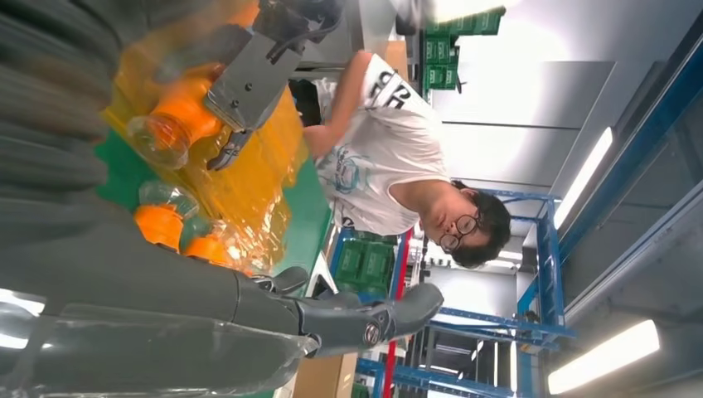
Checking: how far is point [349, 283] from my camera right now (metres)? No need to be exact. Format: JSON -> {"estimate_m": 2.79}
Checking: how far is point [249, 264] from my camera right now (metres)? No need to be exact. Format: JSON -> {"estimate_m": 0.63}
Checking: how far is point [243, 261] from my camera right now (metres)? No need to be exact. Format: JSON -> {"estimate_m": 0.61}
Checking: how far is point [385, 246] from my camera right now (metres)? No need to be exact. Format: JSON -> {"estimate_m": 2.87}
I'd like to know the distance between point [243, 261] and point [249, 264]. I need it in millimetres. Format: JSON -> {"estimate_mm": 24}
